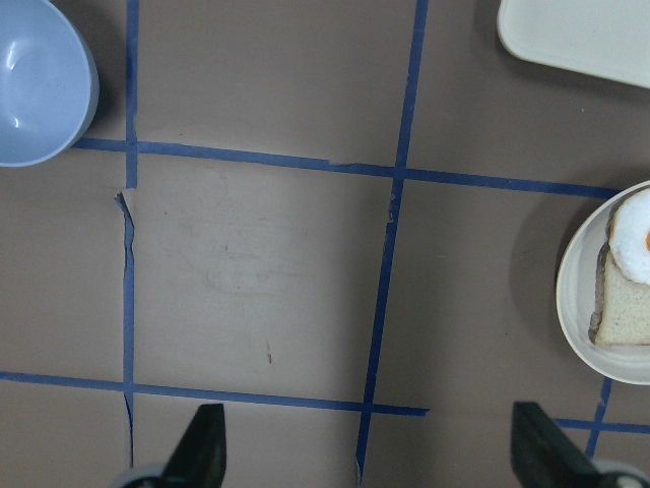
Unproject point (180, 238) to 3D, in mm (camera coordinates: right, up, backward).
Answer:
(-137, 7, -437)

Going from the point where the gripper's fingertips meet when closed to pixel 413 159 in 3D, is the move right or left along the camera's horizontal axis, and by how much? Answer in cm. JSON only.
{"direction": "right", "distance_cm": 6.5}

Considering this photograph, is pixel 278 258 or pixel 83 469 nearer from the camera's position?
pixel 278 258

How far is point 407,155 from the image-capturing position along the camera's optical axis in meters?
0.423

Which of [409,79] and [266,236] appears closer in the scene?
[409,79]

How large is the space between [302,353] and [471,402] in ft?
0.593

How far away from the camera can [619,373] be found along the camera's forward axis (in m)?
0.448

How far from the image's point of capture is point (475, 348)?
467 millimetres

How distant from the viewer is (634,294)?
436 millimetres

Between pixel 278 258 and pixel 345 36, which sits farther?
pixel 278 258

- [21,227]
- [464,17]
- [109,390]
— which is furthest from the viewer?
[109,390]

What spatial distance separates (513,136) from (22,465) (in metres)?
0.589

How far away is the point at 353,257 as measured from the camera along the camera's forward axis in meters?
0.443

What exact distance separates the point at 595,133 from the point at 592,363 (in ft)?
0.695

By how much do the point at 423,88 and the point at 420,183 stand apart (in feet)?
0.269

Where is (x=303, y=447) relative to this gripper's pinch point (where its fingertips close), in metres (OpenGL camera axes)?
(-0.038, -0.152, -0.329)

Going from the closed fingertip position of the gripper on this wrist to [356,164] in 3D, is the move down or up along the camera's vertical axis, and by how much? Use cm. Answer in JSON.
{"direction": "up", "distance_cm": 13.1}

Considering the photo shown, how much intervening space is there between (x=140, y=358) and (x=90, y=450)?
0.397ft

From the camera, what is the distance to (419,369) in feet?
1.545

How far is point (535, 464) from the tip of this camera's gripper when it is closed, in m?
0.055

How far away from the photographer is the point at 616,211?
16.31 inches

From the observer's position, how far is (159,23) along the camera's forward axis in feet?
1.296

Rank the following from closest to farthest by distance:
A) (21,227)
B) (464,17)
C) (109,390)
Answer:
(464,17) < (21,227) < (109,390)

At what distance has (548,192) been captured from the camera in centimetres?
43.2

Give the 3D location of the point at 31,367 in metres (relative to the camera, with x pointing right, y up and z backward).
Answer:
(-0.292, -0.120, -0.464)

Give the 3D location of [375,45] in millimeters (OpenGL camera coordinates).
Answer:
(41, 171, -401)

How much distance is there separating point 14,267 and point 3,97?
0.506ft
